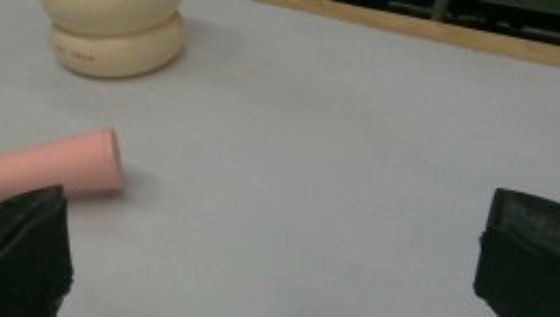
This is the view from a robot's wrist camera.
Q1. farther from camera: point (427, 219) than point (215, 22)?
A1. No

Q2. farther from camera: point (390, 259) than point (40, 291)?
A2. Yes

Q3. farther from camera: point (309, 245) than point (348, 40)?
A3. No

Q4. I want to know how far point (512, 165) is from the camera. Measure in cm. A rough figure will do.
A4. 29 cm.

Q5. How far are point (348, 40) and point (390, 259) from each other in cm? A rough figure will do.
A5. It comes to 24 cm.

Q6. Distance, point (215, 22) to point (40, 291) in cm? A rough figure will do.
A6. The distance is about 38 cm.

Q7. What's the distance between point (512, 165) and point (427, 219) in cm? A rough figure will do.
A7. I'd say 8 cm.

